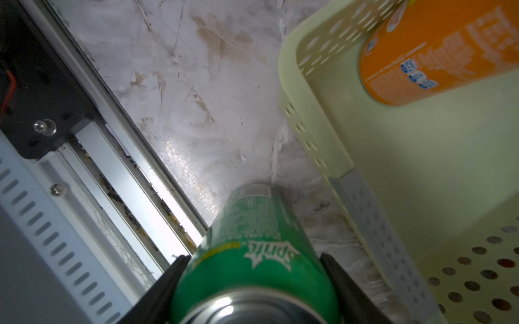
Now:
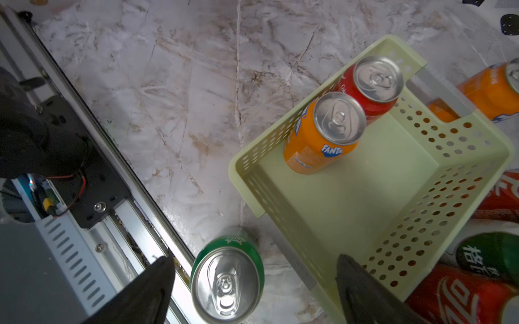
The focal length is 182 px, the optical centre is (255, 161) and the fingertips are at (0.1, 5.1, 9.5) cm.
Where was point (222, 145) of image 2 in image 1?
[250, 41]
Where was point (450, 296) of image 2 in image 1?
out of view
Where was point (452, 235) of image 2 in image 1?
out of view
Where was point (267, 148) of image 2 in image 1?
[338, 45]
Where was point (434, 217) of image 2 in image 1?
out of view
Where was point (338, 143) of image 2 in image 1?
out of view
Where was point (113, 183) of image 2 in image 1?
[66, 90]
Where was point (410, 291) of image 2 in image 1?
out of view
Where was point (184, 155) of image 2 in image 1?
[182, 52]
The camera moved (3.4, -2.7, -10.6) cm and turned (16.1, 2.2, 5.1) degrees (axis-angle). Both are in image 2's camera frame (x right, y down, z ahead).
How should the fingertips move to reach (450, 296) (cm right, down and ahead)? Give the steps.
Same point in image 1: out of view, so can't triangulate
Depth ≈ 18.1 cm
Right of the camera ≈ 19.4 cm
Down from the camera ≈ 12.5 cm
From the fingertips = (right, down, depth) − fingertips = (19.4, 12.5, 18.1) − (0.1, 5.1, 9.5) = (19.3, 7.4, 8.6) cm
Would closing now pinch that exact spot? no
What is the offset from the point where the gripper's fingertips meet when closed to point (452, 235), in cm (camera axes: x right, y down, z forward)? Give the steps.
Same point in image 1: out of view, so can't triangulate
Depth ≈ 19.1 cm
Right of the camera ≈ 20.7 cm
Down from the camera ≈ 7.3 cm
From the fingertips = (right, down, depth) − fingertips = (20.7, 7.3, 19.1) − (0.1, 5.1, 9.5) = (20.6, 2.2, 9.6) cm
Would closing now pinch that exact spot? no
